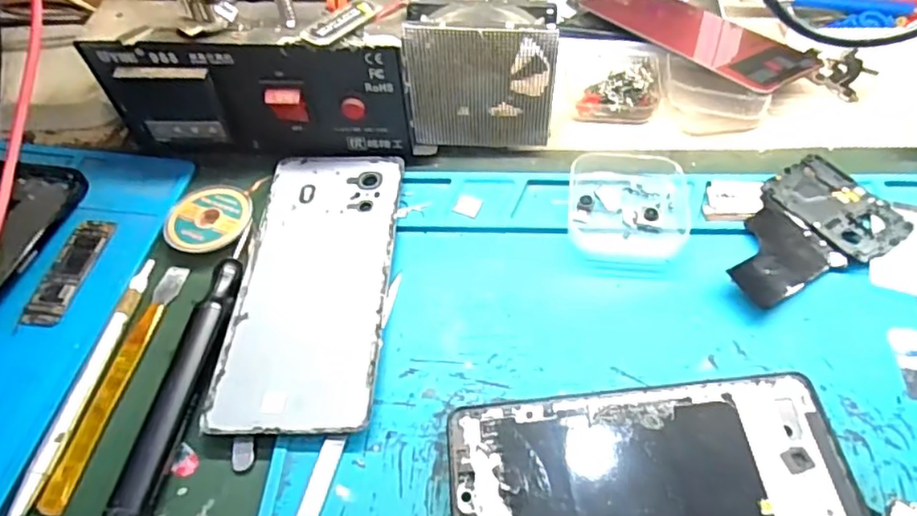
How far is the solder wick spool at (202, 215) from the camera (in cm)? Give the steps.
Edges: (162, 236), (252, 204)
True span ≈ 5.2 cm
Apparent span = √((252 − 162)² + (236 − 204)²) = 96 px
Focal length ≈ 620 px
Depth = focal length × true span ÷ apparent span = 620 × 5.2 ÷ 96 = 33.6 cm
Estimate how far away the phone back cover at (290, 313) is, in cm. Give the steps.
Edges: (325, 158), (282, 434)
True span ≈ 14.3 cm
Apparent span = √((325 − 282)² + (434 − 158)²) = 279 px
Depth = focal length × true span ÷ apparent span = 620 × 14.3 ÷ 279 = 31.8 cm
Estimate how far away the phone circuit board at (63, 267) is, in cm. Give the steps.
Edges: (98, 220), (35, 325)
True span ≈ 6.3 cm
Apparent span = √((98 − 35)² + (325 − 220)²) = 122 px
Depth = focal length × true span ÷ apparent span = 620 × 6.3 ÷ 122 = 32.0 cm
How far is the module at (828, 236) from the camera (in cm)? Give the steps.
Edges: (745, 296), (890, 203)
True span ≈ 9.2 cm
Apparent span = √((890 − 745)² + (296 − 203)²) = 172 px
Depth = focal length × true span ÷ apparent span = 620 × 9.2 ÷ 172 = 33.2 cm
